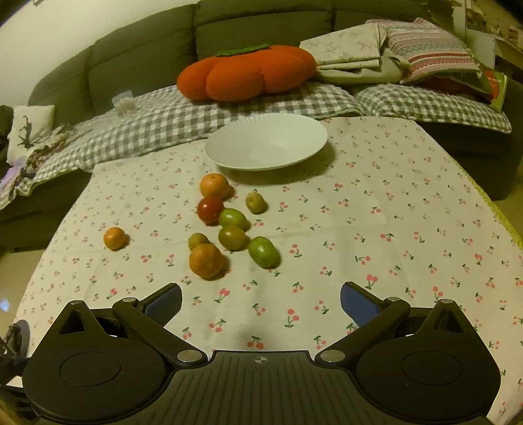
<question>How far apart are the orange pumpkin cushion at (245, 72) and the empty white plate at (266, 140) in real space, point to point (centimeters)? Number only.</question>
<answer>17.2</answer>
<question>gripper aperture needed for the red tomato at (210, 209) (centimeters)? Number only.</question>
<answer>3.3</answer>
<question>Of the two, the red tomato at (210, 209) and the orange pumpkin cushion at (245, 72), which one is farther back?</question>
<answer>orange pumpkin cushion</answer>
<question>please estimate depth for the empty white plate at (266, 140)
[centimeters] Number only.</question>
<answer>45.7</answer>
